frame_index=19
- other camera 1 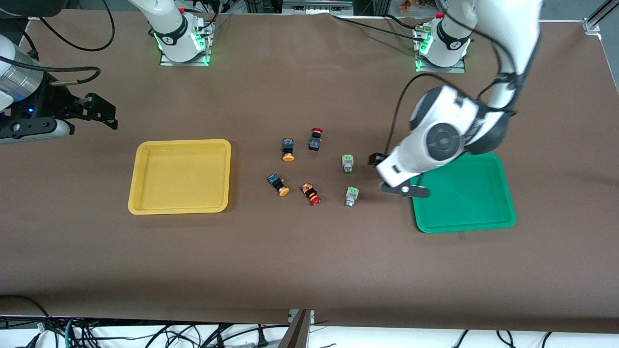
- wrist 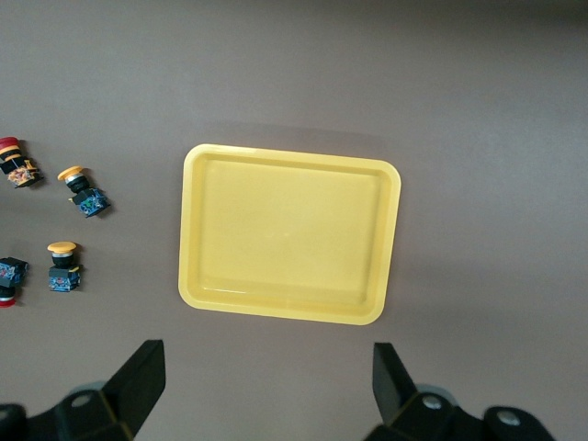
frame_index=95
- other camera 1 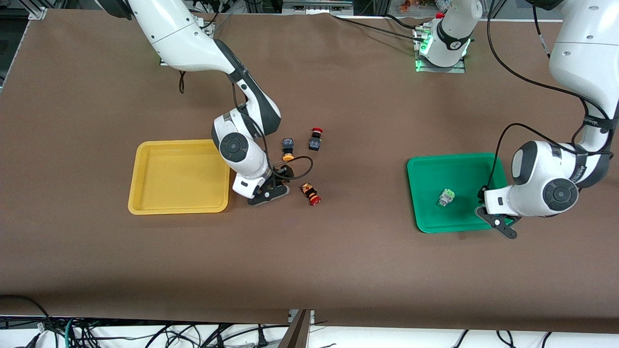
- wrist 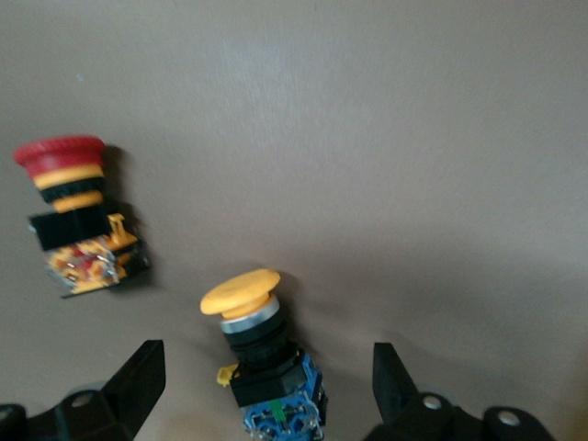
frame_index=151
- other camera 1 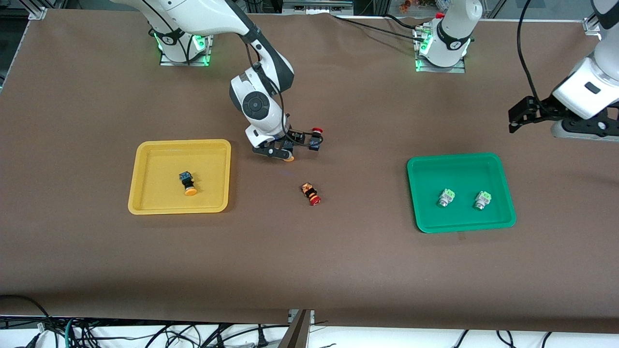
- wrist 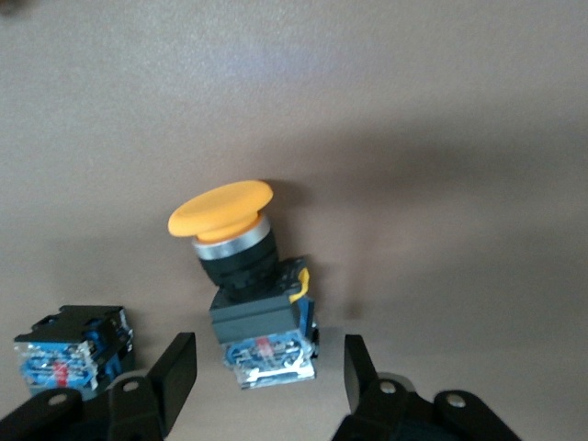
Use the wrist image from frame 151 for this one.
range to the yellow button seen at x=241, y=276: 13cm
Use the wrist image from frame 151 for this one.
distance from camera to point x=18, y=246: 17cm
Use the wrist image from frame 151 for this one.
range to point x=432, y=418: 10cm
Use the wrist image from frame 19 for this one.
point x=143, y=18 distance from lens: 54cm
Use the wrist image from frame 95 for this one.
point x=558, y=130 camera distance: 15cm
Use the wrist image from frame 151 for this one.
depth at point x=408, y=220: 14cm
